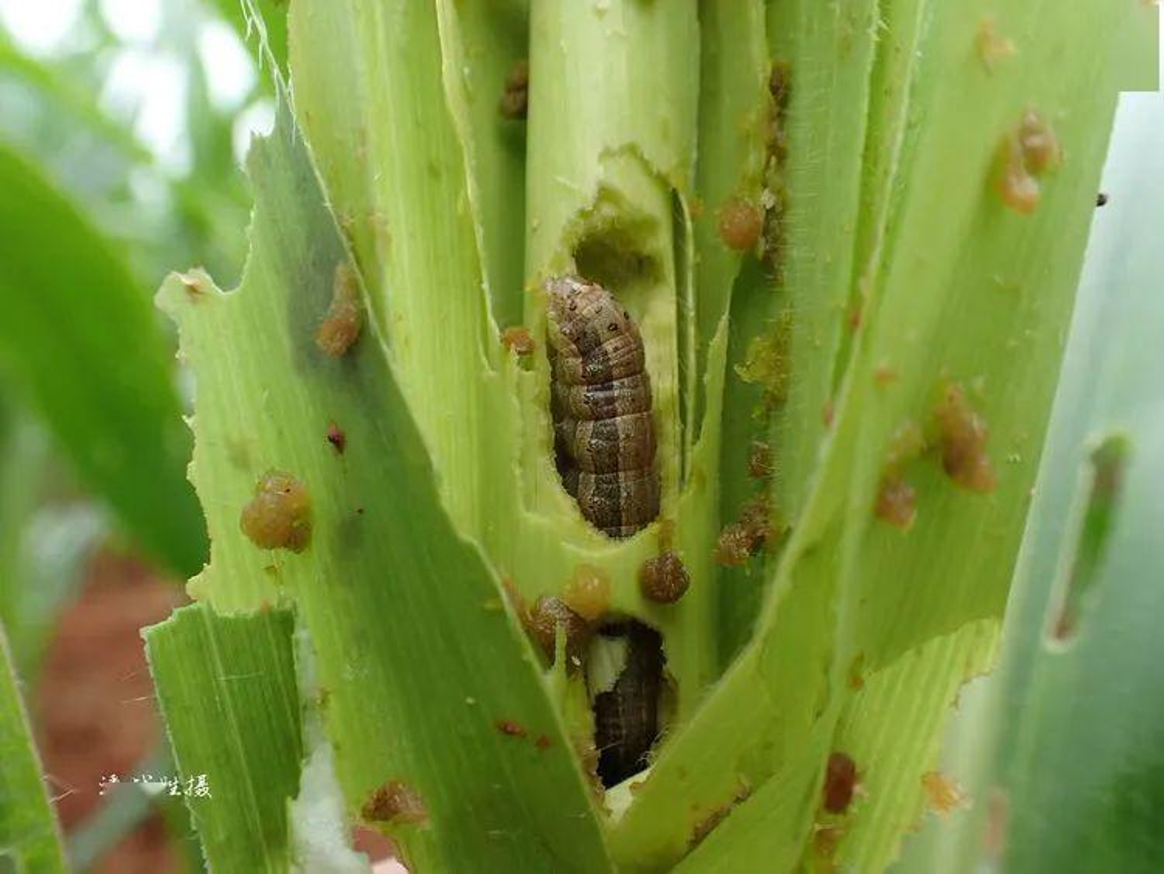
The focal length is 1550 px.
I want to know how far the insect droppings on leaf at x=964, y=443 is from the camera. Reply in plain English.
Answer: It's roughly 9.3cm from the lens.
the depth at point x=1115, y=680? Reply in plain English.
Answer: Roughly 10.0cm from the viewpoint.
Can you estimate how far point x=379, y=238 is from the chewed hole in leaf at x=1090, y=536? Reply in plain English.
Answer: About 5.2cm apart.
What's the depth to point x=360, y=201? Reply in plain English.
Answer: Depth: 10.4cm.
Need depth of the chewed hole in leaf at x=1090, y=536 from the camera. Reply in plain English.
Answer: Looks like 10.5cm.
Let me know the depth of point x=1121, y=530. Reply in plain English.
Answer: I'd estimate 10.3cm.
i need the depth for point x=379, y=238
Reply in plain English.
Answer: Somewhere near 10.3cm.
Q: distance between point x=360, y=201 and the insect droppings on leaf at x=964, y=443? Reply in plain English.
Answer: I get 4.2cm.
